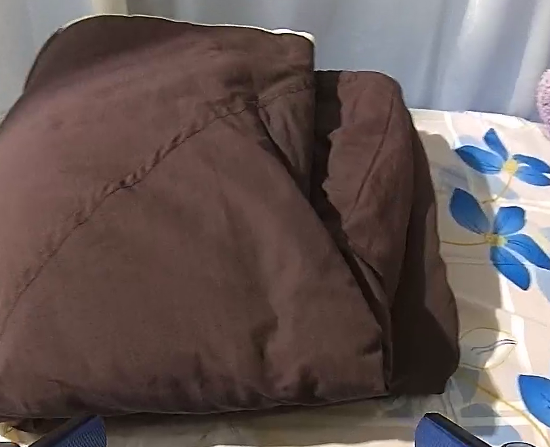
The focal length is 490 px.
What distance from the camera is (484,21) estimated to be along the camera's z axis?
556 millimetres

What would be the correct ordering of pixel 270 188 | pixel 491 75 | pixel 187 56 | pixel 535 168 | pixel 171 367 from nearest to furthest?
pixel 171 367, pixel 270 188, pixel 187 56, pixel 535 168, pixel 491 75

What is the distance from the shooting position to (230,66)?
12.75 inches

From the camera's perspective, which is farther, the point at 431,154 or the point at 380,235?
the point at 431,154

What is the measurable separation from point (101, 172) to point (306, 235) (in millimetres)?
113

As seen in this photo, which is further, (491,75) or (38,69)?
(491,75)

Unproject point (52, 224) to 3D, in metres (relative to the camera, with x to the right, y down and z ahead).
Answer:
(-0.112, -0.003, 0.231)

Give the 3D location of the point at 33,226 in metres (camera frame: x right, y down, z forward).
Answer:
(-0.124, -0.002, 0.232)

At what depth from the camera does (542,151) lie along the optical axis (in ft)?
1.513

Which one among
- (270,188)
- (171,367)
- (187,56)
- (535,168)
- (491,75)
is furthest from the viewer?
(491,75)

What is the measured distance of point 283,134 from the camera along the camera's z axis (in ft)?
0.938

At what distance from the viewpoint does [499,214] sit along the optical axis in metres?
0.390

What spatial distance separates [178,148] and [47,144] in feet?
0.278

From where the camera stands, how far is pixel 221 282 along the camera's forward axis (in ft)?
0.704

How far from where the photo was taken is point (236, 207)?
0.774 ft

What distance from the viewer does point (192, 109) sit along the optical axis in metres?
0.282

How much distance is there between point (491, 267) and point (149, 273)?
0.256m

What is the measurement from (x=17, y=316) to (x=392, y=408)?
21.0cm

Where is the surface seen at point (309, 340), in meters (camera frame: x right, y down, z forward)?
(0.015, 0.049, 0.202)

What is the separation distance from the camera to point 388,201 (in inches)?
10.65

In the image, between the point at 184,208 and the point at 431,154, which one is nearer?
the point at 184,208

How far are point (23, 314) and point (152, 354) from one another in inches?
2.76

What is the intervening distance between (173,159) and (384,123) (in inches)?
5.67
